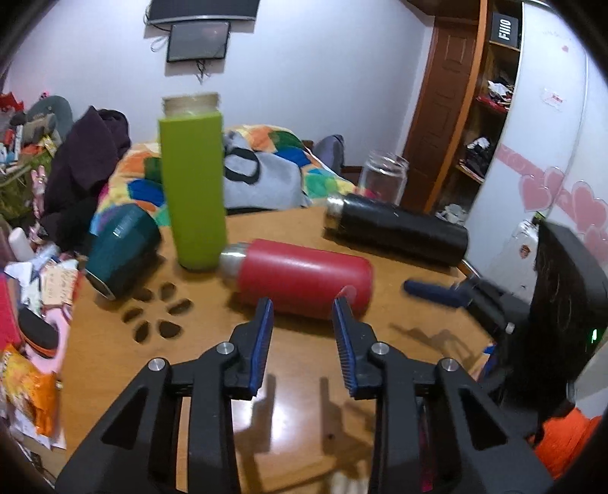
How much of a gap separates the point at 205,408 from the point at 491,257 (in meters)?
1.58

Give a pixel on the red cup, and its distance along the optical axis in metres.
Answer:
(304, 279), 0.183 metres

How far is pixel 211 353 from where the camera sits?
2.90 inches

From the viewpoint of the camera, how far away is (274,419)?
0.13m

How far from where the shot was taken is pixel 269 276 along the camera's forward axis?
18.3 cm

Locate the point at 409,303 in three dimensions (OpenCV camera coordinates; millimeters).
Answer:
(119, 65, 240)

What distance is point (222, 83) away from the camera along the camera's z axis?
1.27m

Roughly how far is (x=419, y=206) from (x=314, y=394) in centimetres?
251.4

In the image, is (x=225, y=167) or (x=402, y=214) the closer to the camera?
(x=402, y=214)

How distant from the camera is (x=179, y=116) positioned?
0.15m

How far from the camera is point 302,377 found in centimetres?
16.2

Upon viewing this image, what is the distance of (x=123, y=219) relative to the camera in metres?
0.19

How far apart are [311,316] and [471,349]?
0.18 m

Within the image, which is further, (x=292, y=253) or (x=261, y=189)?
(x=261, y=189)

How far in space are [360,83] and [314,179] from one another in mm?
1687

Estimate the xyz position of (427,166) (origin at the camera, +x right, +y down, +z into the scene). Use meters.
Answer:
(1.286, -0.825, 2.103)

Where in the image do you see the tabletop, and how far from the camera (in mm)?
[296, 399], 146 mm

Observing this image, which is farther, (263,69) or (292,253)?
(263,69)

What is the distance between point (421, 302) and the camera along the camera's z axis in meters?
0.24
